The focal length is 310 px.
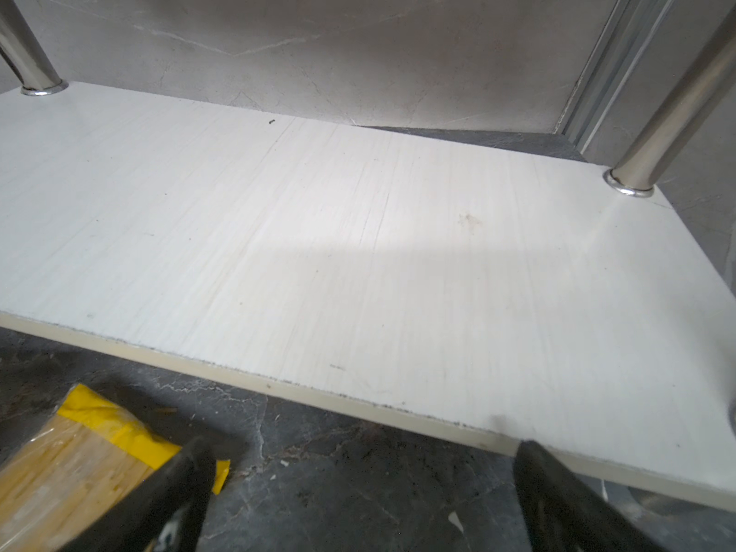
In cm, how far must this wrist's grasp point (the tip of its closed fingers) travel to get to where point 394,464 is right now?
7.7

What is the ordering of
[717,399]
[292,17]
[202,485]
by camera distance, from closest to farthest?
[202,485] → [717,399] → [292,17]

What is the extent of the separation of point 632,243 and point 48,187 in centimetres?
33.7

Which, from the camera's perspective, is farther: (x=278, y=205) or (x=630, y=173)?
(x=630, y=173)

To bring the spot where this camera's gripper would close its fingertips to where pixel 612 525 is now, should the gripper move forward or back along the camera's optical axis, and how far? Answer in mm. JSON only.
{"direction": "back", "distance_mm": 32}

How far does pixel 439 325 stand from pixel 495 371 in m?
0.03

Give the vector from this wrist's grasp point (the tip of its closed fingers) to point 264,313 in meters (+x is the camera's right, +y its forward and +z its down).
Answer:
(-0.043, 0.039, -0.035)

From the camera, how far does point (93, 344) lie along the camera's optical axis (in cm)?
12.8

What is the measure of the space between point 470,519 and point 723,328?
0.14 metres

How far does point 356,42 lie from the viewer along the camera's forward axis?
1.173 ft

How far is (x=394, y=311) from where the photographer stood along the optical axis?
13.8 cm

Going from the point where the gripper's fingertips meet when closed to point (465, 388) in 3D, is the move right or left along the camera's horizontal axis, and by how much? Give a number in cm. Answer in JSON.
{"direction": "right", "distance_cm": 3.9}

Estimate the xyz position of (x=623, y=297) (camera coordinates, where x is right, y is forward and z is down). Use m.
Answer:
(0.124, 0.150, 0.010)

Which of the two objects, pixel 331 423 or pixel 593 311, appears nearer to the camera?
pixel 593 311

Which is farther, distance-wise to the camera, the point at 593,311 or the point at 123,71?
the point at 123,71

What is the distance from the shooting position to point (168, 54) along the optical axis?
0.36 meters

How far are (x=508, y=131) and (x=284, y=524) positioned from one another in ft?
1.58

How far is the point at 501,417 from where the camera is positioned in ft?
0.36

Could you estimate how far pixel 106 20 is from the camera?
333 mm

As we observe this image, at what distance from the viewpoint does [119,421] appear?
0.14 meters

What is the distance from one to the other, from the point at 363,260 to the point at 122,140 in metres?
0.20

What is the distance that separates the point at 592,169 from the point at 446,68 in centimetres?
24.0

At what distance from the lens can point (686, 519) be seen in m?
0.15

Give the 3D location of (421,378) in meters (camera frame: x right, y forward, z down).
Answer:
(0.020, 0.119, 0.037)

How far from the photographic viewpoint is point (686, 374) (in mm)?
126

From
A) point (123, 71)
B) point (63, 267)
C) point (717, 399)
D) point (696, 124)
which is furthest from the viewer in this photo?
point (123, 71)

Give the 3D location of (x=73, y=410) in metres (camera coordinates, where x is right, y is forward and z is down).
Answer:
(-0.142, 0.147, 0.061)
